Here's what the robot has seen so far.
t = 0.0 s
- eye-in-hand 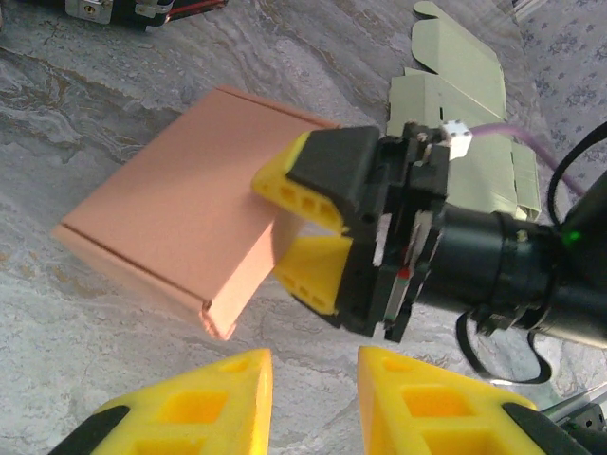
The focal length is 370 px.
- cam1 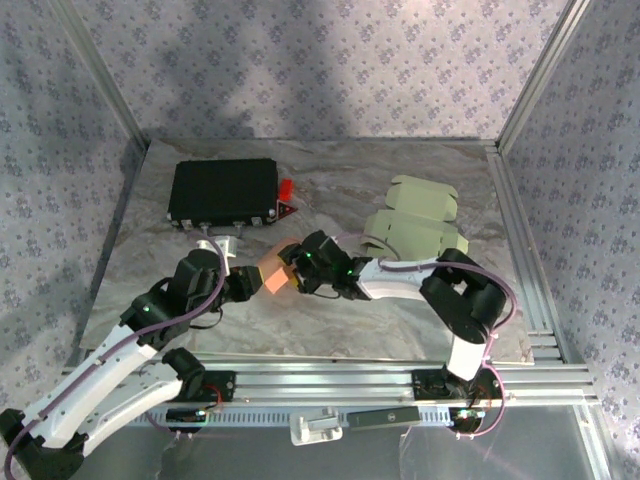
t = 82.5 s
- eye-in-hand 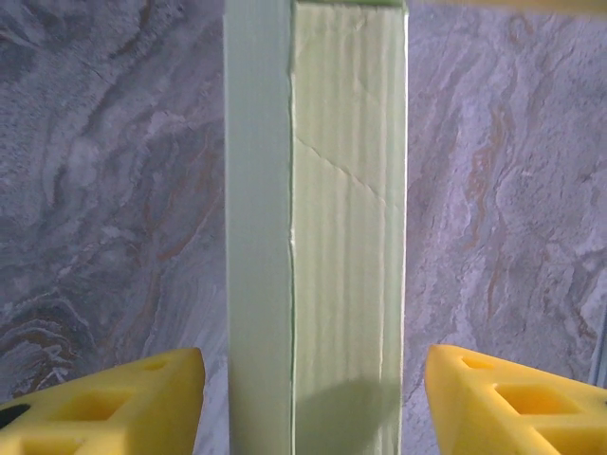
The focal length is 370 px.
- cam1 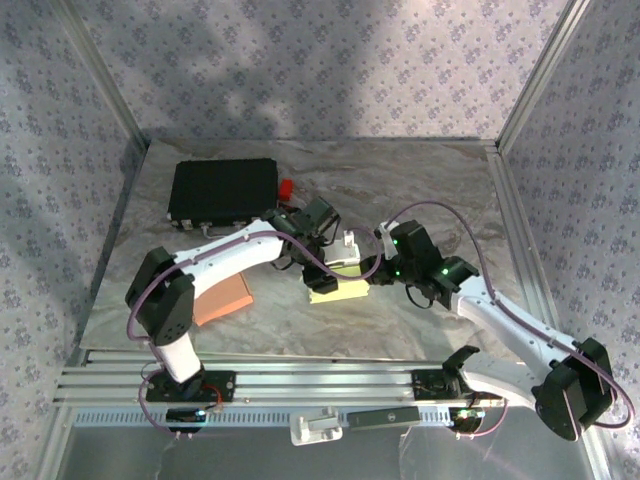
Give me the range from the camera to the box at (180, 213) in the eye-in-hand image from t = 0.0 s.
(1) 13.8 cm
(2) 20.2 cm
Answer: (2) 20.2 cm
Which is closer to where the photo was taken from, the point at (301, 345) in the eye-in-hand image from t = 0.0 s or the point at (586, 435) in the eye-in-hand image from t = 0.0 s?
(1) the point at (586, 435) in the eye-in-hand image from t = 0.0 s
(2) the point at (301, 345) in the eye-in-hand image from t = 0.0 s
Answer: (2) the point at (301, 345) in the eye-in-hand image from t = 0.0 s
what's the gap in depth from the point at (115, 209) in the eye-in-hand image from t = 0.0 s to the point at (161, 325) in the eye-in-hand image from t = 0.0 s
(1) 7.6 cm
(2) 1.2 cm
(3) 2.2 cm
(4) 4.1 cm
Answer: (4) 4.1 cm
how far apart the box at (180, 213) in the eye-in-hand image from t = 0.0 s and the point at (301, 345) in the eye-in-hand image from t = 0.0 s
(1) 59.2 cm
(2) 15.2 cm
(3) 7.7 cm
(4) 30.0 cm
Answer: (2) 15.2 cm
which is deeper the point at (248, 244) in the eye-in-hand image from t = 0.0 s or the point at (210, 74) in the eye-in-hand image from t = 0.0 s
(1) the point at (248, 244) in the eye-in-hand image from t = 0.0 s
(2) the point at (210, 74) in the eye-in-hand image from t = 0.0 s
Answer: (2) the point at (210, 74) in the eye-in-hand image from t = 0.0 s
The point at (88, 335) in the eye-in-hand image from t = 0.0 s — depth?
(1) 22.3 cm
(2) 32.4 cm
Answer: (1) 22.3 cm
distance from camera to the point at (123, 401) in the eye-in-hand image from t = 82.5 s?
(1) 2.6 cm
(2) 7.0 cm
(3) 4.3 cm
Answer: (2) 7.0 cm
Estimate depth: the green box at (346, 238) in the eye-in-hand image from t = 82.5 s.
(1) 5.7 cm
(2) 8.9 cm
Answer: (2) 8.9 cm
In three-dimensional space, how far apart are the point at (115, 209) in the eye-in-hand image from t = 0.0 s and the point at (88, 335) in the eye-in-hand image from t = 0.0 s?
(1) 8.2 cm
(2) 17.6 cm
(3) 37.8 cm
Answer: (1) 8.2 cm
